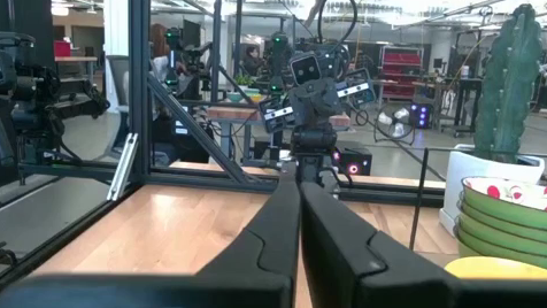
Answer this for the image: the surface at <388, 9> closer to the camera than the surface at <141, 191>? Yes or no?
No
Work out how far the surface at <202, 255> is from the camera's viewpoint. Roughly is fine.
Around 520 mm
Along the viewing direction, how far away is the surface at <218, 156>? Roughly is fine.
Around 765 mm
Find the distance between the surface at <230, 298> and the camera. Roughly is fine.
Around 34 mm
